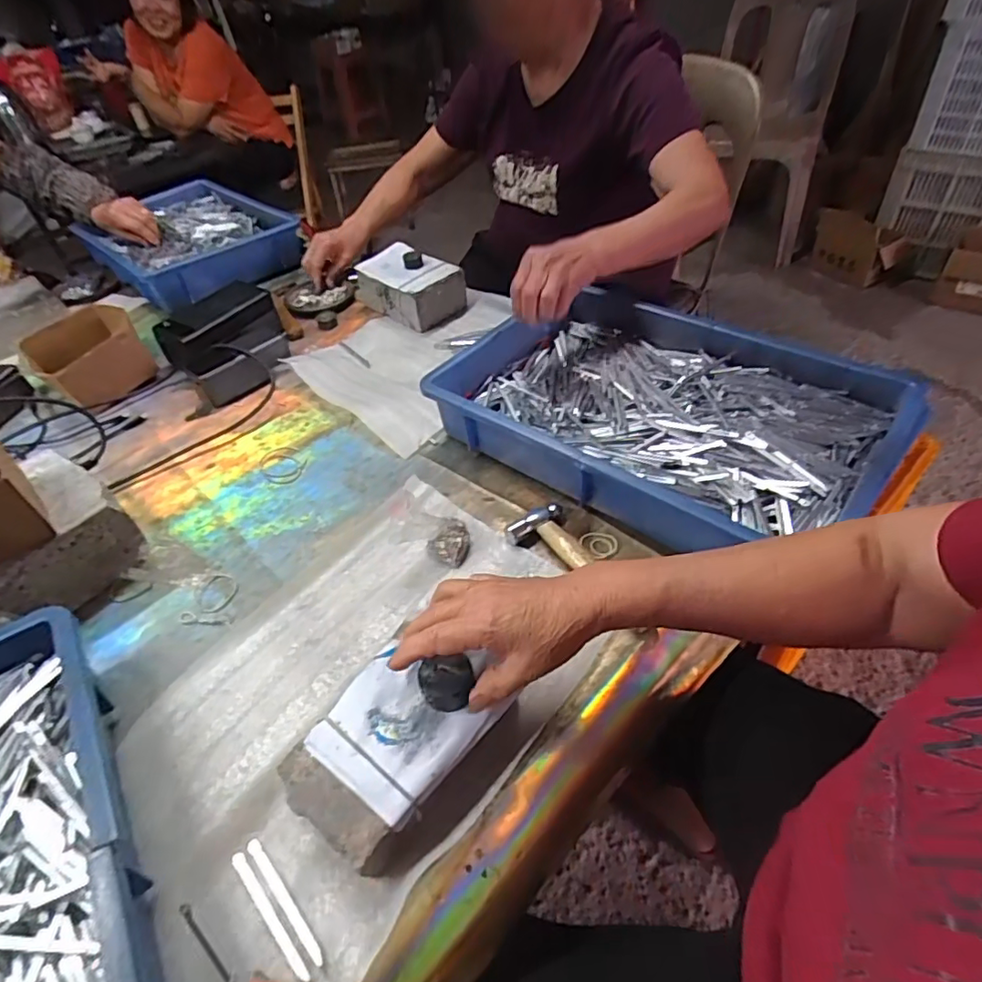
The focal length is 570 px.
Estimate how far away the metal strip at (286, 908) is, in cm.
35.7
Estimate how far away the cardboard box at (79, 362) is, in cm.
79.9
